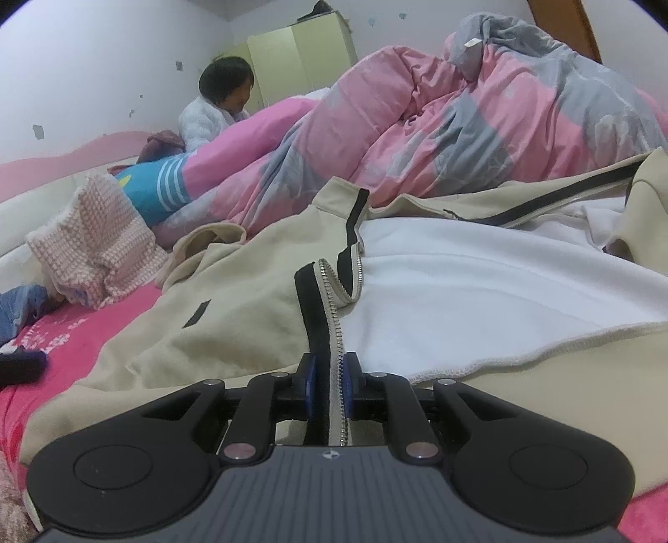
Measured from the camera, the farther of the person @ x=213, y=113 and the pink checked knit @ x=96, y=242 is the person.
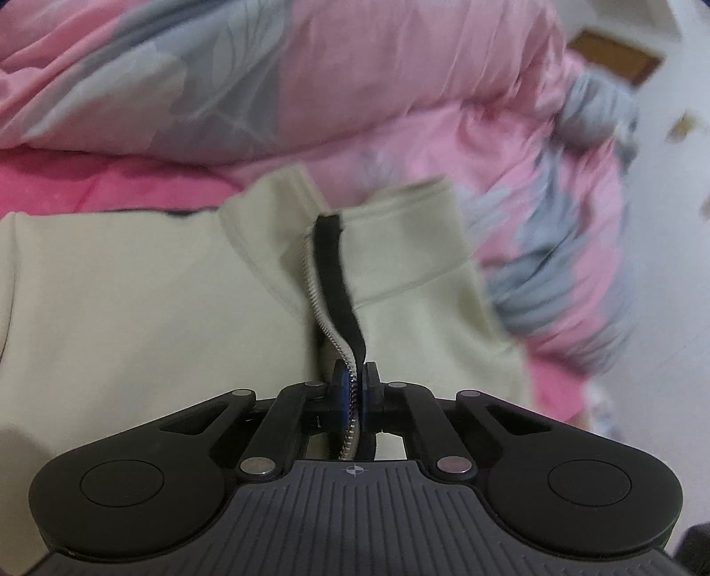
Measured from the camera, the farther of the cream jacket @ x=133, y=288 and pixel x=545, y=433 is the cream jacket @ x=133, y=288.
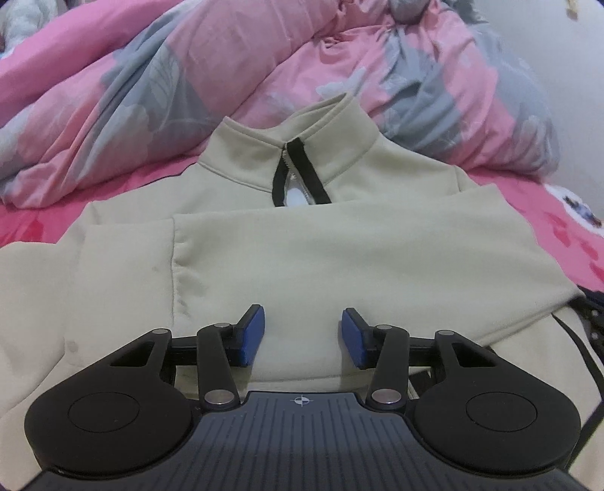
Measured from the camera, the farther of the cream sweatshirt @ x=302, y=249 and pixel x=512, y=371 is the cream sweatshirt @ x=302, y=249.
